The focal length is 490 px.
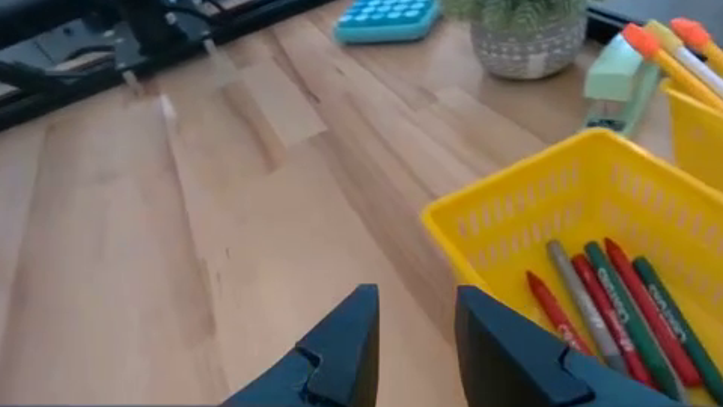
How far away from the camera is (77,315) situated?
0.329m

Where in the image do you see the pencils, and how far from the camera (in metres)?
(695,68), 0.266 metres

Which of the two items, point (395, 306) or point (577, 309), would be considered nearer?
point (577, 309)

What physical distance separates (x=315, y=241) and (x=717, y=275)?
0.733ft

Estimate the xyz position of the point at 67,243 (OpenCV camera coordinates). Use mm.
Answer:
(-235, 32, 398)

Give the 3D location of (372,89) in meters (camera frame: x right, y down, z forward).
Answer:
(0.011, -0.108, 0.471)

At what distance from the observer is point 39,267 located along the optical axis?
382 millimetres

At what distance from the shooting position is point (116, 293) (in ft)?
1.106

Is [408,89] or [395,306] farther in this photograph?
[408,89]

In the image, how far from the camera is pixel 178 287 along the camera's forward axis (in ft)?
1.074

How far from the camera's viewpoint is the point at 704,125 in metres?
0.256

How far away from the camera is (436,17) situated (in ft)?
1.761

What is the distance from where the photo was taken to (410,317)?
26.5 cm

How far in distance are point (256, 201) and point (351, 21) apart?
0.892ft

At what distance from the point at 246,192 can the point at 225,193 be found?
19mm

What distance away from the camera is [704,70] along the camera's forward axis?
26.5 cm

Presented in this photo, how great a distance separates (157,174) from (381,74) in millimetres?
230

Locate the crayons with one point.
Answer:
[625, 314]

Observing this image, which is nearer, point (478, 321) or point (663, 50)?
point (478, 321)
